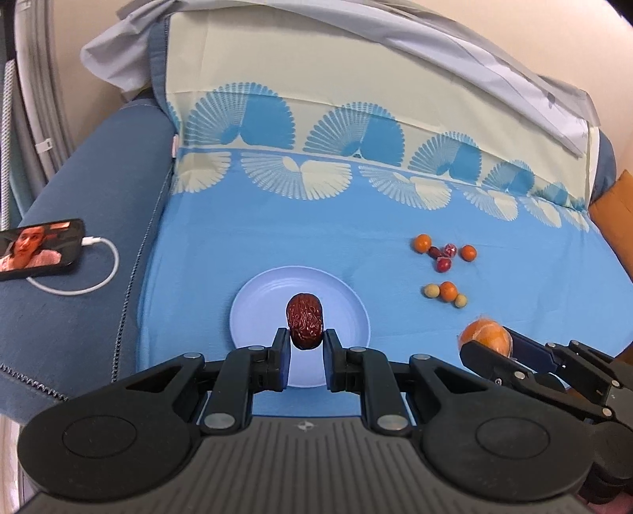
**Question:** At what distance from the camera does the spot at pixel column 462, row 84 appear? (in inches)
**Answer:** 24.6 inches

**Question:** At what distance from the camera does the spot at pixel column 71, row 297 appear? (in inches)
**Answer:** 9.4 inches

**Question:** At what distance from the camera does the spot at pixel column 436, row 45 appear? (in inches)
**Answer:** 21.4 inches

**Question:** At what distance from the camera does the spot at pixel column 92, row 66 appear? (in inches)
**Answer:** 16.4 inches

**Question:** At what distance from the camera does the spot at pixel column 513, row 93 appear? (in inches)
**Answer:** 24.6 inches

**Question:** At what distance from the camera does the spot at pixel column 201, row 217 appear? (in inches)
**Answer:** 21.7 inches

